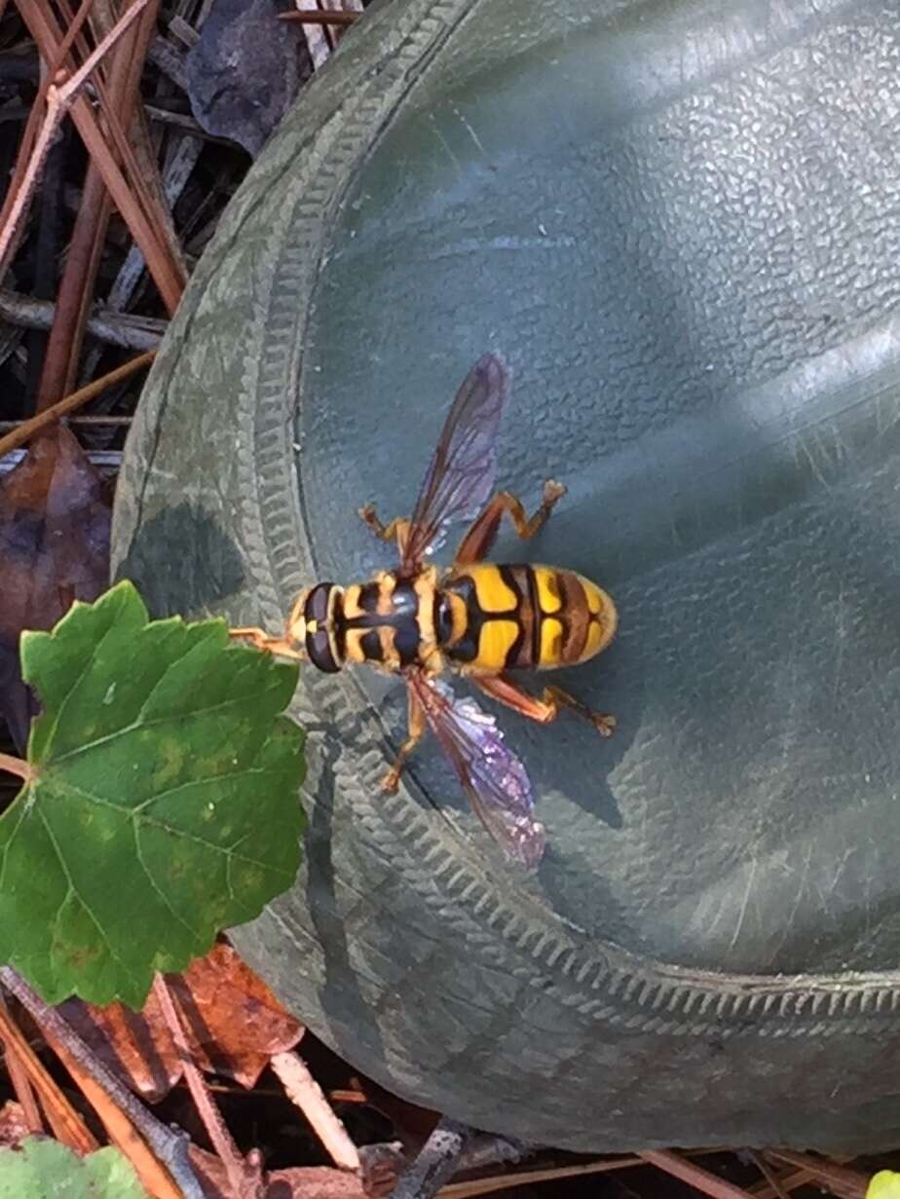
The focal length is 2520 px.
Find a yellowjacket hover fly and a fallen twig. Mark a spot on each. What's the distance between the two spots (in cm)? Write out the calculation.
Yellowjacket hover fly: pixel (462, 617), depth ≈ 17.6 cm
Fallen twig: pixel (316, 1108), depth ≈ 23.1 cm
Difference across the image ≈ 4.7 cm
Depth difference = 23.1 - 17.6 = 5.5 cm
Total distance = sqrt(difference across the image^2 + depth difference^2) = sqrt(4.7^2 + 5.5^2) = 7.2 cm
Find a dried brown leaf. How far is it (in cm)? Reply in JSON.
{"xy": [208, 1022], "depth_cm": 23.2}
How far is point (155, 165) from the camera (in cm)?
24.2
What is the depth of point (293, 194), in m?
0.19
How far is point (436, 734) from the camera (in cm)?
17.8
